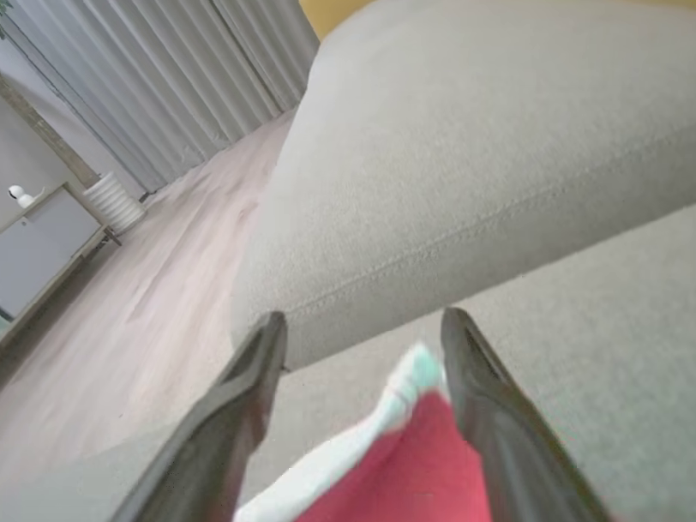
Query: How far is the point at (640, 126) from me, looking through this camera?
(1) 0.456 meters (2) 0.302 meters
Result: (2) 0.302 meters
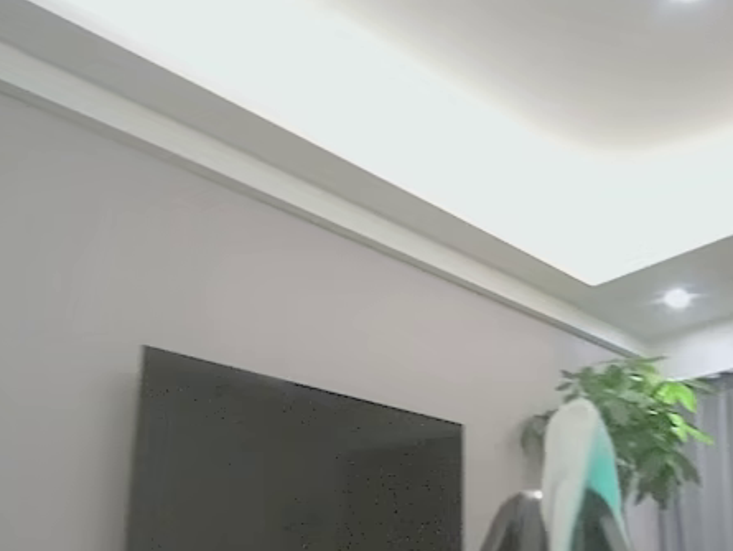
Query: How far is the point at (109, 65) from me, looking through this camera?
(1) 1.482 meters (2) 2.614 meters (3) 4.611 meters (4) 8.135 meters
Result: (2) 2.614 meters
